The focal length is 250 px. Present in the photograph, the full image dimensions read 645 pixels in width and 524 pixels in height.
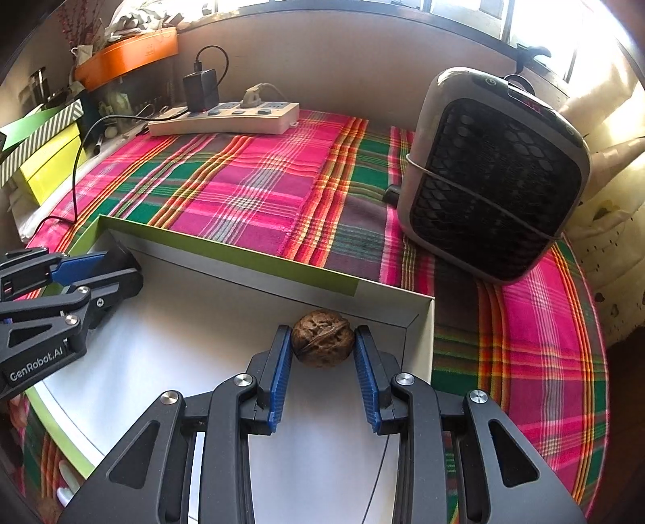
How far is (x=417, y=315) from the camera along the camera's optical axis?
0.396 ft

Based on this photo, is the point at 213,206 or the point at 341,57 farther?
the point at 341,57

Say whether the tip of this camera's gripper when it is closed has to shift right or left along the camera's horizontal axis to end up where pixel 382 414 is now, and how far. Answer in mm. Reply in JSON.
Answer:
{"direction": "right", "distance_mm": 18}

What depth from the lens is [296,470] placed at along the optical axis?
0.089 metres

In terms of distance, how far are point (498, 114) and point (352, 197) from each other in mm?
140

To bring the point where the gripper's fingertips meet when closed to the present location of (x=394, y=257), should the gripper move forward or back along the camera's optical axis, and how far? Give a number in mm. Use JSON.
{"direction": "forward", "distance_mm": 40}

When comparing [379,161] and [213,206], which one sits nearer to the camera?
[213,206]

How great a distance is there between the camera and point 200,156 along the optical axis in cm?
24.5

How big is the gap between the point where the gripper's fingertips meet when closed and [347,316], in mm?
20

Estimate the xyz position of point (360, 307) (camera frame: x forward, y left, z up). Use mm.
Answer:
(128, -21, -19)

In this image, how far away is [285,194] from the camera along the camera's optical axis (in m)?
0.204

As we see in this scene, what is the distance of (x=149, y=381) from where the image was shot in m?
0.105

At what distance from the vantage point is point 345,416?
0.348ft

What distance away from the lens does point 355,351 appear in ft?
0.370

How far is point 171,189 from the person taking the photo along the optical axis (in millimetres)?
206

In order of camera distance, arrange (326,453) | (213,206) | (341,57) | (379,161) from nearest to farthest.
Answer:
(326,453) < (213,206) < (379,161) < (341,57)

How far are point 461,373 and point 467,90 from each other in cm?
15.8

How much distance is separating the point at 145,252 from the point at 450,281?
0.740 feet

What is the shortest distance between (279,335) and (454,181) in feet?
0.410

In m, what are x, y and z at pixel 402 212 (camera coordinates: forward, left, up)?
(0.160, -0.056, 0.040)

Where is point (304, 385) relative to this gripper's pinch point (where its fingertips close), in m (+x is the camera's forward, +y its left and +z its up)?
(-0.015, 0.009, -0.021)

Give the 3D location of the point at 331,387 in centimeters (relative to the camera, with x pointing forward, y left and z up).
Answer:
(11.5, -0.5, -5.8)

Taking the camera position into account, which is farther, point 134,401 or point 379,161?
point 379,161

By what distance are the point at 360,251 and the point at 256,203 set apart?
93 mm

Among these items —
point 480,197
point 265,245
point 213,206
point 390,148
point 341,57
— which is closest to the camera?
point 480,197

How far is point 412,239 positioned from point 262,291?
0.108 m

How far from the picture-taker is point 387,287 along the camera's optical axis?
11.1 centimetres
